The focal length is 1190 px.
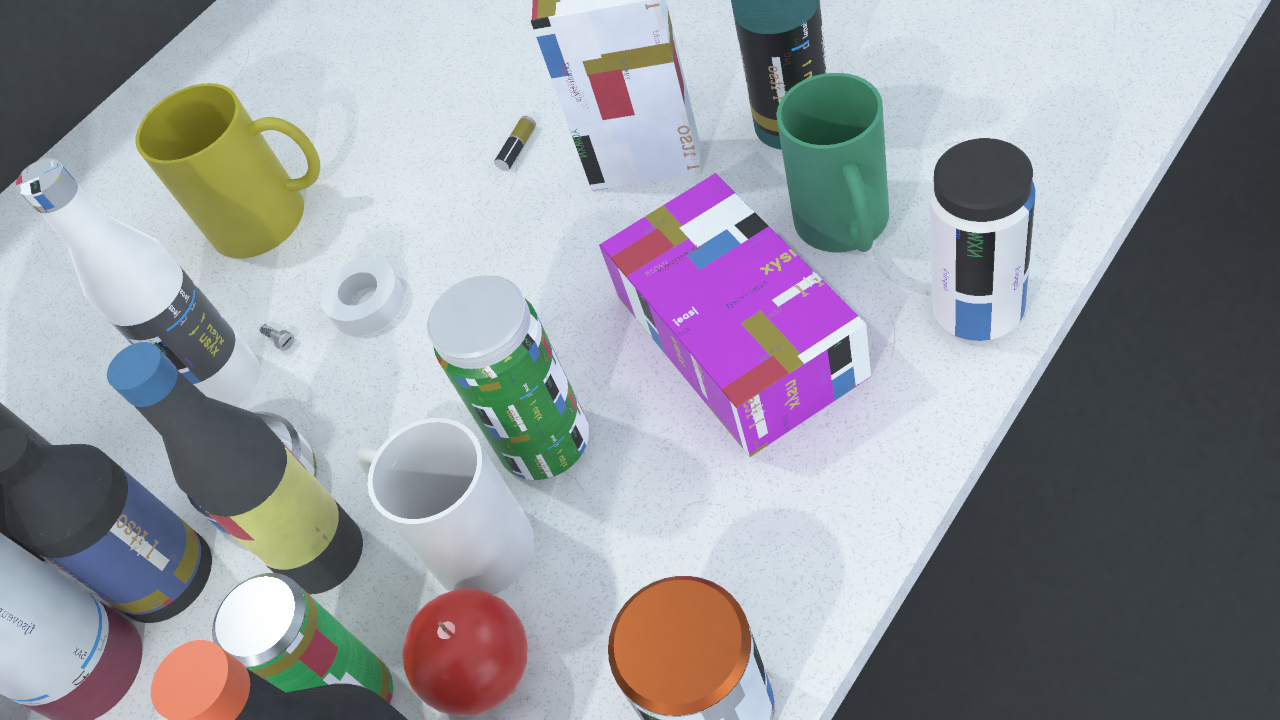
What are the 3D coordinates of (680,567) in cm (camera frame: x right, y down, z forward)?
(2.5, 13.0, 74.7)

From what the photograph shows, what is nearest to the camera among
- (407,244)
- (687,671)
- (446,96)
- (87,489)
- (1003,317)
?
(687,671)

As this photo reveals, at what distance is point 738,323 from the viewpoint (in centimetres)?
76.5

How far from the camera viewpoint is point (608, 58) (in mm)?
833

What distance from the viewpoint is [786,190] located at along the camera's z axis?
90.3 cm

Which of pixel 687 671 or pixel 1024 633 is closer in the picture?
pixel 687 671

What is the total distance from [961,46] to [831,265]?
0.777 ft

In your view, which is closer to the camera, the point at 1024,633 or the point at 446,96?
the point at 446,96

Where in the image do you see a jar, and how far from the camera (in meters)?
(981, 237), 0.700 meters

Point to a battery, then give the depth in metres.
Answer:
(515,143), 0.976 metres

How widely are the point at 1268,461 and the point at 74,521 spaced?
4.649 feet

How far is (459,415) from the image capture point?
2.786ft

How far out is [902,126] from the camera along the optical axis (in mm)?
914

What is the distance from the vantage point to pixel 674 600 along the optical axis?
616 mm

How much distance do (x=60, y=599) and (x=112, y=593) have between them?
0.152 feet

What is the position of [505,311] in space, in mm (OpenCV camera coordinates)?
(-78, -28, 695)

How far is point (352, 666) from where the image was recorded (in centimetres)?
68.5

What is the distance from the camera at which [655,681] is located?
0.594 meters

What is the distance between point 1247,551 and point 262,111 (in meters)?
1.256
